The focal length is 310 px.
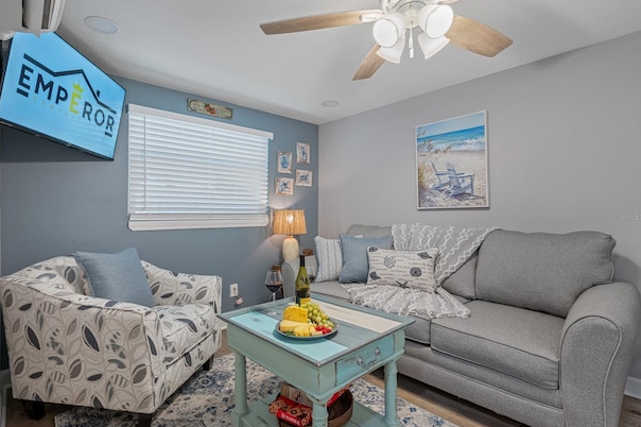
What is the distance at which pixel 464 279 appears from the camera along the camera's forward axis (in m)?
2.38

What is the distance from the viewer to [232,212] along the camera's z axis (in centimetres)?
323

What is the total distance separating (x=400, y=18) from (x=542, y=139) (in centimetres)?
165

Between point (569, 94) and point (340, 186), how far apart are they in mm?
2242

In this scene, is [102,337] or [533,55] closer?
[102,337]

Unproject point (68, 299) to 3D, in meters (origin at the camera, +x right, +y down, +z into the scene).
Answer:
(-1.27, 0.43, 1.54)

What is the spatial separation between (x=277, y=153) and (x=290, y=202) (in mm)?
586

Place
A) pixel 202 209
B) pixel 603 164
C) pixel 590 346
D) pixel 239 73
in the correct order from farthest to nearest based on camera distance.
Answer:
pixel 202 209 → pixel 239 73 → pixel 603 164 → pixel 590 346

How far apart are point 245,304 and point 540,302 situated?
2554mm

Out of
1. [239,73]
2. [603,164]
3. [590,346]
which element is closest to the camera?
[590,346]

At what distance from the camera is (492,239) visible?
236 cm

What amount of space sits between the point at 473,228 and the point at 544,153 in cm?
75

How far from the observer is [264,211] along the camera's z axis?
3478mm

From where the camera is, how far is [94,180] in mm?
2423

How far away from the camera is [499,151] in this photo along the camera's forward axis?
2.59m

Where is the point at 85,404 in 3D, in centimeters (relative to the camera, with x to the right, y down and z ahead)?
(-119, 96, 155)

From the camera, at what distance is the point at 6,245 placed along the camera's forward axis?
6.74 feet

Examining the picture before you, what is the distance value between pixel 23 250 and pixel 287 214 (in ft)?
7.03

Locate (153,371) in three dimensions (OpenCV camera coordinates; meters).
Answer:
(-0.83, 0.79, 1.53)

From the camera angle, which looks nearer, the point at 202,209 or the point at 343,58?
the point at 343,58

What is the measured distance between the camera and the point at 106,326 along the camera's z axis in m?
1.50

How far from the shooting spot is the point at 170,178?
2824mm
